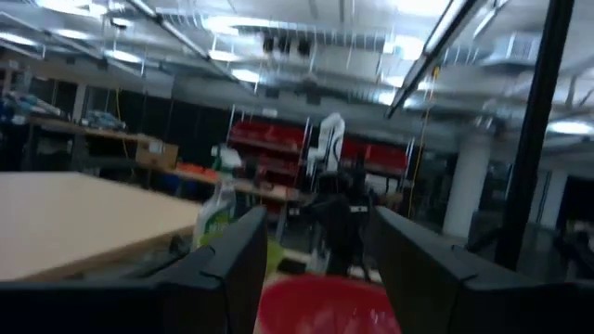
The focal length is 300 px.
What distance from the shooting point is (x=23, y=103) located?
323.5cm

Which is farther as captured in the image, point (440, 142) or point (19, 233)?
point (440, 142)

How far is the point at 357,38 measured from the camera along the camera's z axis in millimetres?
3342

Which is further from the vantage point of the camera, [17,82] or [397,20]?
[17,82]

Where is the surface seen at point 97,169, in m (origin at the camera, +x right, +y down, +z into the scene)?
(-2.245, -0.006, 3.324)

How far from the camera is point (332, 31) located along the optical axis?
334.8cm

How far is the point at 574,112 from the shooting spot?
149.79 inches

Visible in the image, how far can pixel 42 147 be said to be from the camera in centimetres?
337.3

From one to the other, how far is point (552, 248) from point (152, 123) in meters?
4.991

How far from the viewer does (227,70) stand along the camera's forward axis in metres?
4.816

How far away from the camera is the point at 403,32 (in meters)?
3.096

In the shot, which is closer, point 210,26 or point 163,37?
point 210,26

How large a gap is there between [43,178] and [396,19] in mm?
3053

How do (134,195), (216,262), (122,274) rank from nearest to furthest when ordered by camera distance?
(216,262) → (122,274) → (134,195)

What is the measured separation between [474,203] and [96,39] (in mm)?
6343

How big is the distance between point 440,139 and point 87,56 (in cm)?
581.0

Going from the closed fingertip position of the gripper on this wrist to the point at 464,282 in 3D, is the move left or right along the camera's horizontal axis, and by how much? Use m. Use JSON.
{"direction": "right", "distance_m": 0.023}

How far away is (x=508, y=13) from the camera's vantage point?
2.670m

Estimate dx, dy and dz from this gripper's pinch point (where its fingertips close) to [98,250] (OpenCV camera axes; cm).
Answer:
(-40.2, 14.0, 47.2)

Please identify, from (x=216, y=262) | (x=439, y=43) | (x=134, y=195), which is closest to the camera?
(x=216, y=262)

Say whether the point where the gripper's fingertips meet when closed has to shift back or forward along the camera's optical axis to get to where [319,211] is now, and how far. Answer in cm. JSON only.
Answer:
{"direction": "forward", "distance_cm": 44.9}

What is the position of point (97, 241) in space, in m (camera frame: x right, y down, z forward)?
(-0.420, 0.150, 0.621)

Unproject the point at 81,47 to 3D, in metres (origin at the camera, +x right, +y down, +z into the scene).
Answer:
(-3.577, -2.005, 4.876)

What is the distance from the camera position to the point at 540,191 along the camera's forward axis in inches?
167.25

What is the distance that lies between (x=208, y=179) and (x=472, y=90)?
356.9 centimetres

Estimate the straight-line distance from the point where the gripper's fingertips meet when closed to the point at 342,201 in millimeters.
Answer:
484

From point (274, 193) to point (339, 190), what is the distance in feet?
7.589
